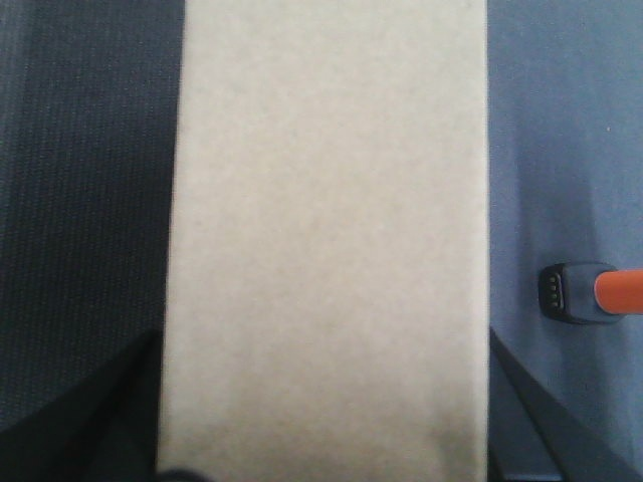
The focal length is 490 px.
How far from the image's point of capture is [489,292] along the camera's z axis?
1.014ft

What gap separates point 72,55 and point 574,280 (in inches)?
12.15

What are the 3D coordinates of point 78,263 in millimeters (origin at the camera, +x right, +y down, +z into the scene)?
(-83, 16, 183)

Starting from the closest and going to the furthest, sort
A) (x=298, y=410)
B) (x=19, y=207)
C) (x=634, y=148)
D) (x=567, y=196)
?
1. (x=298, y=410)
2. (x=19, y=207)
3. (x=567, y=196)
4. (x=634, y=148)

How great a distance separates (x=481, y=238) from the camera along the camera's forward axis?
0.08m

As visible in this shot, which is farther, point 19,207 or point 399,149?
point 19,207

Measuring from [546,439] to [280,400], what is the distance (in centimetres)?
3.7

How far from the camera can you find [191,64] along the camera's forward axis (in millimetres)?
80

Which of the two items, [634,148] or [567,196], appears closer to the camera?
[567,196]

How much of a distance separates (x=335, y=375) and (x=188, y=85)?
0.05 metres

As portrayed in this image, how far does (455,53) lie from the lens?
82 mm

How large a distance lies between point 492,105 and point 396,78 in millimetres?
271

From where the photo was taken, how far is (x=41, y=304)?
0.17 meters

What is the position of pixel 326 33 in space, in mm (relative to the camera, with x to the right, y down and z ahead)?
(3, -31, 81)

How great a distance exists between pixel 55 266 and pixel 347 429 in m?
0.14

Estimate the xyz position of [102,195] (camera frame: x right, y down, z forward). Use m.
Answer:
(-0.078, -0.010, 0.192)

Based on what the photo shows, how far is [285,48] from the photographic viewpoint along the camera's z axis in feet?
0.27

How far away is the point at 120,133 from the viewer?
201mm

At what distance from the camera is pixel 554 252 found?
0.35 m

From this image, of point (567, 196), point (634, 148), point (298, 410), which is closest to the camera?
point (298, 410)

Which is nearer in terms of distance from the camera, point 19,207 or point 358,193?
point 358,193

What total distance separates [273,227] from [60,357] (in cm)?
13.7

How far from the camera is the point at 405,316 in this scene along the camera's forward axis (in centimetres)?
7.5
